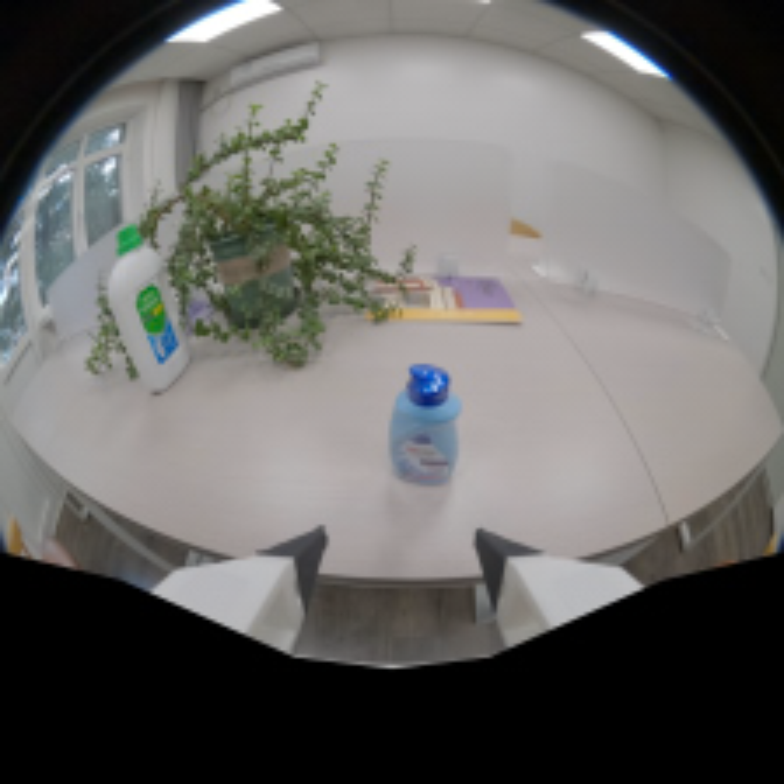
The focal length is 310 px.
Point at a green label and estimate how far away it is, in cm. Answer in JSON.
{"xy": [148, 316], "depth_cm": 31.0}
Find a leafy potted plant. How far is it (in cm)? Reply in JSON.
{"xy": [264, 246], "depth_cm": 37.2}
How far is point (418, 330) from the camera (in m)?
0.45
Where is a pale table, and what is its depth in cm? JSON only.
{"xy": [579, 439], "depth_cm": 28.0}
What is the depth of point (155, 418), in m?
0.32
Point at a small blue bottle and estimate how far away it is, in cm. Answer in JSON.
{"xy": [425, 425], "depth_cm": 20.5}
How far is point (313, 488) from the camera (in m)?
0.26
